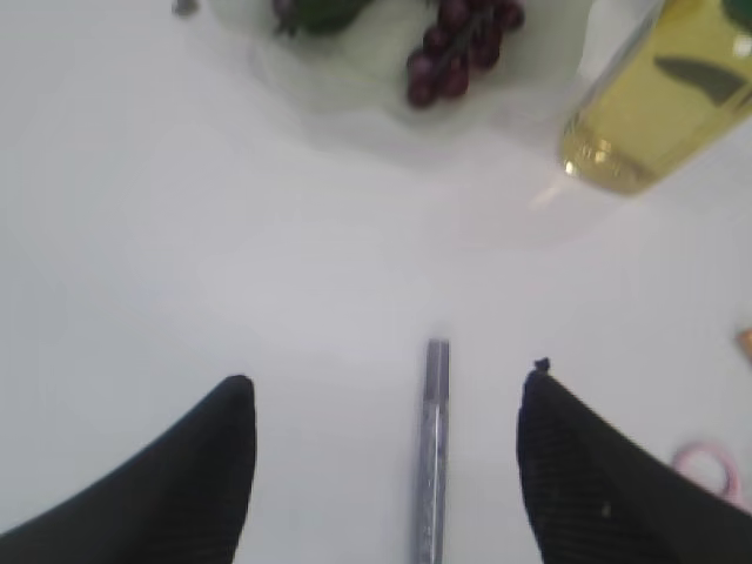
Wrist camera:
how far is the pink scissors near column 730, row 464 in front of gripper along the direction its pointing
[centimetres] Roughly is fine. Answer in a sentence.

The approach depth from the fingertips to the pink scissors near column 730, row 464 is about 14 centimetres.

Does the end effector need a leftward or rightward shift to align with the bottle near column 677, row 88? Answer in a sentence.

In the photo, the bottle near column 677, row 88 is found to the right of the gripper.

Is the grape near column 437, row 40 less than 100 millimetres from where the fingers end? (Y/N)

N

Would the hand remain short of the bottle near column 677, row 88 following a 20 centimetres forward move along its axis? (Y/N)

N

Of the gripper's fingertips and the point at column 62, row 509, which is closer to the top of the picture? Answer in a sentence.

The gripper's fingertips are closer to the top edge than the point at column 62, row 509.

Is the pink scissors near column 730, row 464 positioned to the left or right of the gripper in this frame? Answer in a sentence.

To bring the tool in line with the pink scissors near column 730, row 464, nudge it right.

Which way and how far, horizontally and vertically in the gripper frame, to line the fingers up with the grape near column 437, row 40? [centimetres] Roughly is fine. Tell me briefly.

It's 3 centimetres right and 8 centimetres up.

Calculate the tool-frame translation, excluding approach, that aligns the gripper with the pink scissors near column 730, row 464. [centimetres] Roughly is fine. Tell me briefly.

Move the gripper 18 centimetres right and 13 centimetres down.

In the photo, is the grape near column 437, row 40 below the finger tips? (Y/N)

N.

